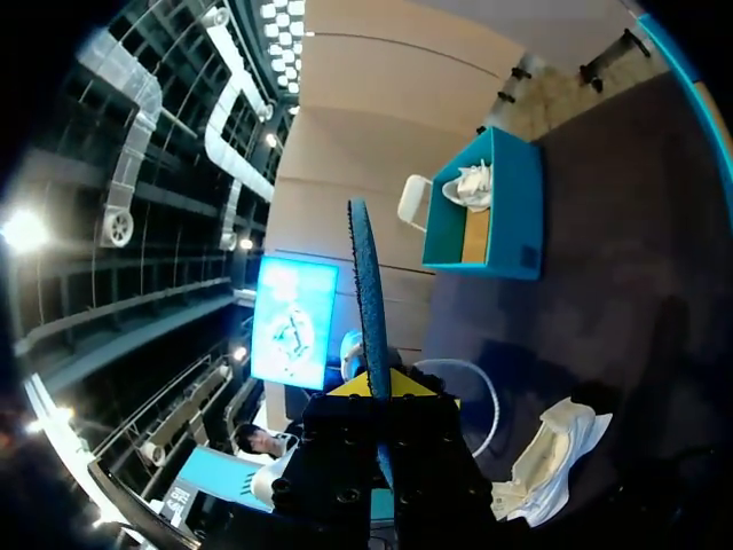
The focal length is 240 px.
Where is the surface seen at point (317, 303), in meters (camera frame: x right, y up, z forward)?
(-0.515, -0.168, 1.859)

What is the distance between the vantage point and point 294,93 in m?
3.74

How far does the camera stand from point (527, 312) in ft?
1.44

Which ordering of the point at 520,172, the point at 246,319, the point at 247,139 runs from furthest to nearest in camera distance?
the point at 246,319
the point at 247,139
the point at 520,172

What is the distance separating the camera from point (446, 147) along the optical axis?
2039 millimetres

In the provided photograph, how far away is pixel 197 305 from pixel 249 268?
1790 mm

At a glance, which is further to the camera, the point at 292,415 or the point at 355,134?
the point at 292,415

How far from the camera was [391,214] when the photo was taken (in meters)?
2.07

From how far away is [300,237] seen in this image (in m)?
1.97

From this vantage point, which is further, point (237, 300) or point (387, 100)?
point (237, 300)

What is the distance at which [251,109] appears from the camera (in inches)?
141.92

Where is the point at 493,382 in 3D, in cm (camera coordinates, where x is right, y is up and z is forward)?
(26.6, -24.2, 50.5)

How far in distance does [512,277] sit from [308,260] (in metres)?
1.79

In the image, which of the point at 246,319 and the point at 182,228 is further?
the point at 246,319

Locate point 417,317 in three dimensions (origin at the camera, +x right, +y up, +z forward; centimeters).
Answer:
(32.7, -34.1, 225.3)

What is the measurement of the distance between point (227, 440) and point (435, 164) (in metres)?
6.63

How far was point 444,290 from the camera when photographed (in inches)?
34.66

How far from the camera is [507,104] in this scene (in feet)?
5.13

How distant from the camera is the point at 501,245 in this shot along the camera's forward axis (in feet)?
1.28

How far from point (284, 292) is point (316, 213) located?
2.364 ft

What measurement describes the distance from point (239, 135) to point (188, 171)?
1.61 m

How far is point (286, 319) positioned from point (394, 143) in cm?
179.8

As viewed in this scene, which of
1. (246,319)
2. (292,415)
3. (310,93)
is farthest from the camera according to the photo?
(246,319)
